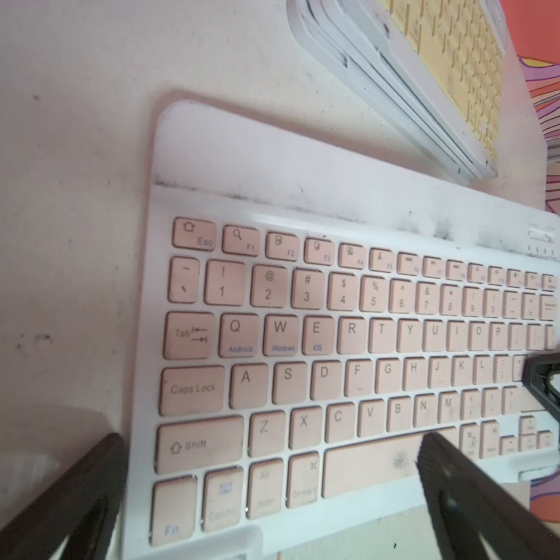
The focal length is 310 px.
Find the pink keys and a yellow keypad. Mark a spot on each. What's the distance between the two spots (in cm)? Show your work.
Pink keys: at (355, 339), depth ≈ 13.3 cm
Yellow keypad: at (452, 62), depth ≈ 20.3 cm
Gap in the image plane ≈ 17.5 cm
Depth gap = 20.3 − 13.3 = 7.0 cm
Distance = √(gap in the image plane² + depth gap²) = √(17.5² + 7.0²) = 18.8 cm
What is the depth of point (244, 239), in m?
0.11
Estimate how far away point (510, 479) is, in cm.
17.8
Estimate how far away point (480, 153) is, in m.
0.24
